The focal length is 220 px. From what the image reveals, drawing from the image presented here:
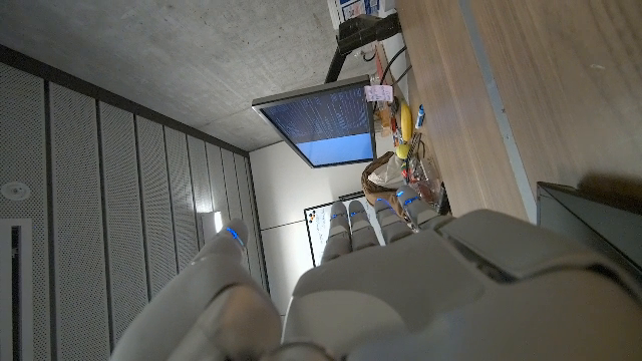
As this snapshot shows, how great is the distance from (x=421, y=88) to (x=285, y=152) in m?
2.145

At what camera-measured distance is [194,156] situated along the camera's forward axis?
183.3cm

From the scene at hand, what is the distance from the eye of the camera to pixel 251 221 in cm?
238.1

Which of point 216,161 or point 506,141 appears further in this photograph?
point 216,161

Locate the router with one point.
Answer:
[592,217]

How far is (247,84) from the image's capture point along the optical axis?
5.043ft

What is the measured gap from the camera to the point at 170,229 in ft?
4.976

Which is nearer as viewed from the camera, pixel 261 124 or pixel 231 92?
pixel 231 92

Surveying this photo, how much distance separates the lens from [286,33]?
1.213 meters

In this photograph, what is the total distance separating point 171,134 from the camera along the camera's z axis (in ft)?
5.480

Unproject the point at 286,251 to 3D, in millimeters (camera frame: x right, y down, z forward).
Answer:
(-386, 593, 2409)

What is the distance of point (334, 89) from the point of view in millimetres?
641

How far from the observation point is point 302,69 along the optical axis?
1509mm

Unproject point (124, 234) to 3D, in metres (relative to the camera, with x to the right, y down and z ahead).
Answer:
(-1.107, 0.219, 1.249)

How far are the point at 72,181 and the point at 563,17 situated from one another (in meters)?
1.654

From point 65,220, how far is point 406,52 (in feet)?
5.116

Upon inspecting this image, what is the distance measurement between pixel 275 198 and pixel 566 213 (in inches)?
96.35

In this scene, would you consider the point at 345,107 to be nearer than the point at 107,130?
Yes
